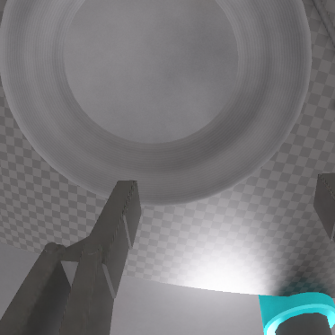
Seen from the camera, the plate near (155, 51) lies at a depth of 20.3 cm.
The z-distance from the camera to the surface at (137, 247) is 30.0 cm.
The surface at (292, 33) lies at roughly 17.4 cm from the camera.
